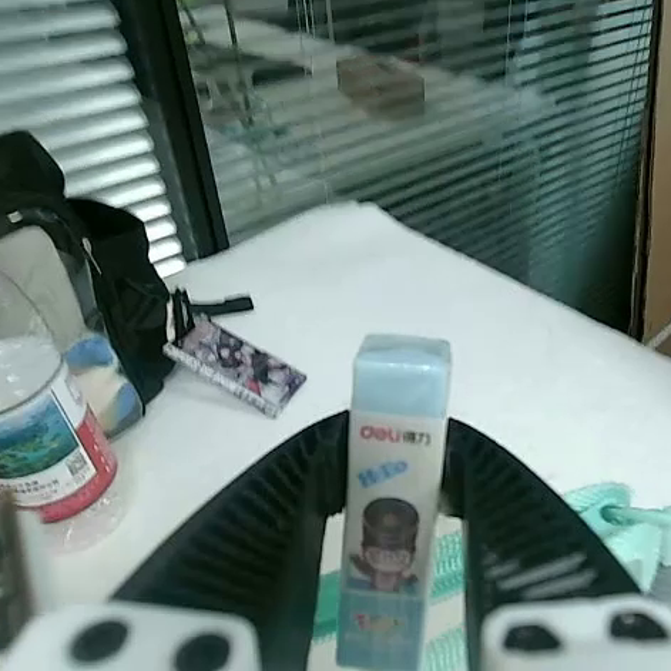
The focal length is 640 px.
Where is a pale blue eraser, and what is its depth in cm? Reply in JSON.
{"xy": [396, 439], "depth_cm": 12.6}
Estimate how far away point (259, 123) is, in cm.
69.7
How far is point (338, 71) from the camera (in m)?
0.734
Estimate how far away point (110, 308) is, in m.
0.463
